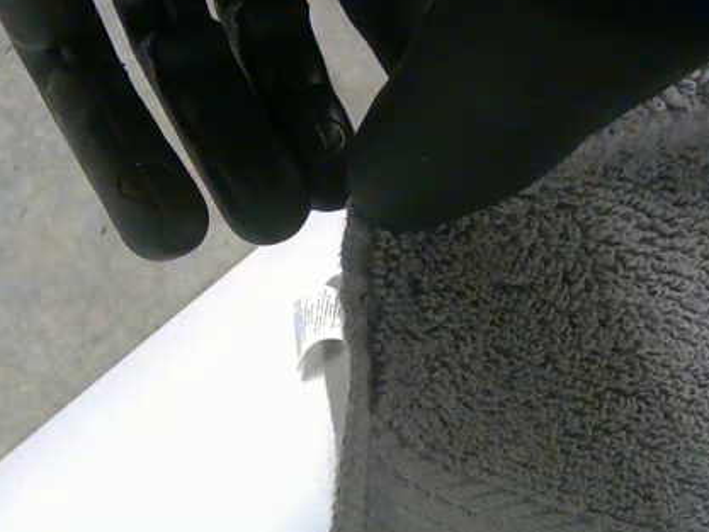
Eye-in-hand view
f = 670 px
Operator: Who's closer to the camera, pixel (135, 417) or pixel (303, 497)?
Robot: pixel (303, 497)
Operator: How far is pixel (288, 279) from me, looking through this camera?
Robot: approx. 50.4cm
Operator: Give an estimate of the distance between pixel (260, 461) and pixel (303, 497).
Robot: approx. 4.8cm
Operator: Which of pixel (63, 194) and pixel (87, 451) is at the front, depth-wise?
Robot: pixel (87, 451)
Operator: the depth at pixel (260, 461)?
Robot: approx. 31.1cm
